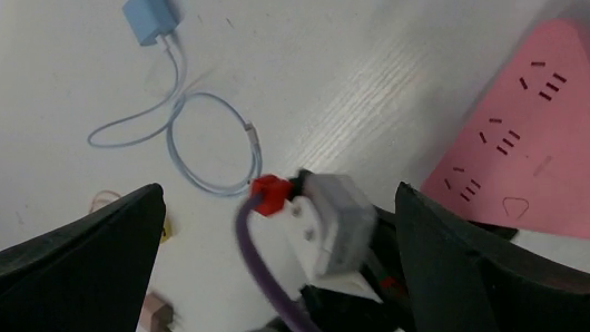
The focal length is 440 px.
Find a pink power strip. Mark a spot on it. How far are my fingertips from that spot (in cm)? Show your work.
Where the fingertips would meet: at (277, 194), depth ≈ 14.9 cm
Pink power strip: at (542, 159), depth ≈ 27.0 cm
Ahead = object depth - fingertip depth = 27.0 - 14.9 = 12.1 cm
Right of the fingertips ≈ 16.1 cm
Down from the fingertips ≈ -0.6 cm
Straight-line distance = √(ahead² + right² + down²) = √(12.1² + 16.1² + (-0.6)²) = 20.1 cm
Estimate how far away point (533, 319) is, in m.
0.061
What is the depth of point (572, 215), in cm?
26.3
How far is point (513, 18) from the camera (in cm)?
28.2
